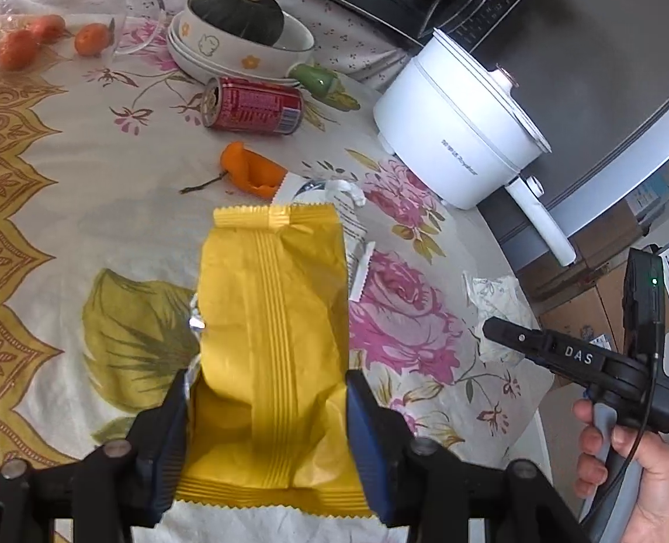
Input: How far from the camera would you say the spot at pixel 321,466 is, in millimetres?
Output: 100 millimetres
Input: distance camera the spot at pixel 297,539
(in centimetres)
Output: 17.0 centimetres
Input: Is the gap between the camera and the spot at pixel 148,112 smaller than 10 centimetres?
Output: No
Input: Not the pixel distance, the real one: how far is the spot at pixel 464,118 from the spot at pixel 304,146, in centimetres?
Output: 20.0 centimetres
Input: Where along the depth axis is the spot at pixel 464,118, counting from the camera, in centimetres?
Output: 39.0 centimetres
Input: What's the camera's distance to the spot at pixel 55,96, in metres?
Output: 0.210 metres
